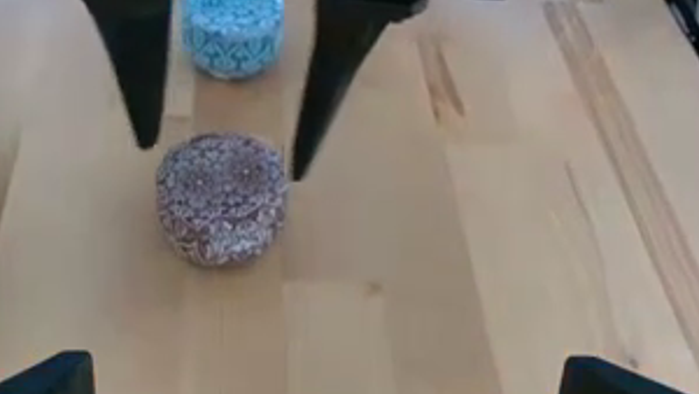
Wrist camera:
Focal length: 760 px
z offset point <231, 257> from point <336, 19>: 98 millimeters
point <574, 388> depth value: 106 millimeters
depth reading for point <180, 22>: 487 millimeters
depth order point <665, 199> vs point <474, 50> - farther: point <474, 50>
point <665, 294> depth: 391 millimeters
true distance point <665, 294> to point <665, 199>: 68 millimeters
